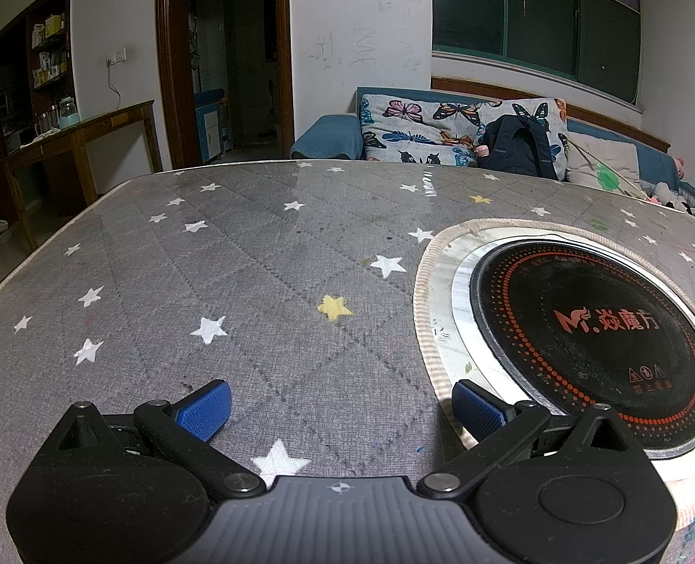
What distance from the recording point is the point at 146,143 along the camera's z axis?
1.84 m

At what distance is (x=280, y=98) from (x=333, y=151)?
915mm

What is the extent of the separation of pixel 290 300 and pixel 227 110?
3.47 meters

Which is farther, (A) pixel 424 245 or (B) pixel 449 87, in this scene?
(B) pixel 449 87

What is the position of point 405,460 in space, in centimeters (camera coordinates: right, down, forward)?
(2.4, 7.2, 12.5)

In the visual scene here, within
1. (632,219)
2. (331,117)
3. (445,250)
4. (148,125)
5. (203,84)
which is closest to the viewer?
(445,250)

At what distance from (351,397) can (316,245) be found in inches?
5.69

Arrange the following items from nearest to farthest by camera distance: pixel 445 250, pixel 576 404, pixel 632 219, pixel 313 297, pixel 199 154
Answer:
1. pixel 576 404
2. pixel 313 297
3. pixel 445 250
4. pixel 632 219
5. pixel 199 154

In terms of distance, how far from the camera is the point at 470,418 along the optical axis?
4.61 inches

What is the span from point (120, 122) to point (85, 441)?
2026mm

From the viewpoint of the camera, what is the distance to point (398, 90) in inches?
62.50

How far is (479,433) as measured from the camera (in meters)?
0.11

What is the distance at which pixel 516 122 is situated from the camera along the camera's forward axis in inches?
48.78

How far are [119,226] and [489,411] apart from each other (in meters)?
0.39

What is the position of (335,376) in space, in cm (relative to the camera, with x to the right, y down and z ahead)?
(-0.6, 4.6, 16.2)

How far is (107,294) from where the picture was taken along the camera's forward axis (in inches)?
8.57

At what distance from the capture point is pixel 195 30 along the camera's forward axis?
2754mm

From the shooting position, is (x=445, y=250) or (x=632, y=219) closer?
(x=445, y=250)

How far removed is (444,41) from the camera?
6.745 ft

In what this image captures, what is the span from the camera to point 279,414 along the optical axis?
0.14 meters

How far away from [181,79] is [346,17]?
3.639 ft

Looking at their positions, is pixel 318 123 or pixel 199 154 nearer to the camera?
pixel 318 123

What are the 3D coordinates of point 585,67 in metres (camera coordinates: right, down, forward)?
(1.995, -1.832, 1.941)
